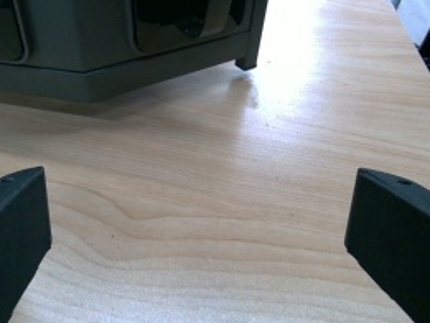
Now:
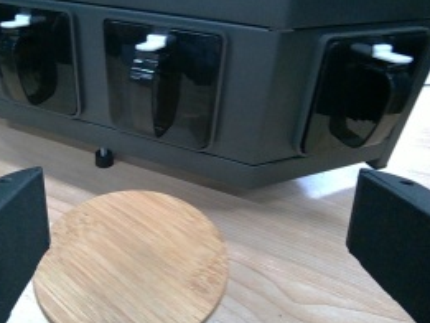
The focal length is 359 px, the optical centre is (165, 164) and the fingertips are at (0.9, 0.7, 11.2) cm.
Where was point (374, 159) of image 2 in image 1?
[242, 57]
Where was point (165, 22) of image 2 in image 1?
out of view
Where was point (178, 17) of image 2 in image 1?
out of view
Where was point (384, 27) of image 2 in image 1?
out of view
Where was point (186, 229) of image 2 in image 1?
out of view
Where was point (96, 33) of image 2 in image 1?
out of view
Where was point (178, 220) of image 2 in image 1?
out of view
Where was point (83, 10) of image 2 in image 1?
out of view
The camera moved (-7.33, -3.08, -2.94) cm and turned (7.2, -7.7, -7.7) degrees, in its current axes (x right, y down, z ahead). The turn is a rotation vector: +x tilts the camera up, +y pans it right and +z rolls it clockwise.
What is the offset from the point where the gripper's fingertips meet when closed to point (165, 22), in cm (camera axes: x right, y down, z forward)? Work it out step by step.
In image 1: out of view, so can't triangulate
Depth by eye ≈ 21.6 cm
Right of the camera = (x − centre x) × depth ÷ focal length = (165 − 165) × 21.6 ÷ 359 = 0.0 cm
Down from the camera = (y − centre y) × depth ÷ focal length = (22 − 164) × 21.6 ÷ 359 = -8.5 cm
Offset = (right, down, depth) − fingertips = (0.0, -8.5, 21.6) − (0.9, 0.7, 11.2) = (-0.9, -9.2, 10.4) cm
Between the fingers? no
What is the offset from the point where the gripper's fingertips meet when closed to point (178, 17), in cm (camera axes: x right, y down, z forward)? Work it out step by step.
In image 1: out of view, so can't triangulate
Depth by eye ≈ 21.3 cm
Right of the camera = (x − centre x) × depth ÷ focal length = (178 − 165) × 21.3 ÷ 359 = 0.8 cm
Down from the camera = (y − centre y) × depth ÷ focal length = (17 − 164) × 21.3 ÷ 359 = -8.7 cm
Offset = (right, down, depth) − fingertips = (0.8, -8.7, 21.3) − (0.9, 0.7, 11.2) = (-0.1, -9.4, 10.1) cm
Between the fingers? no
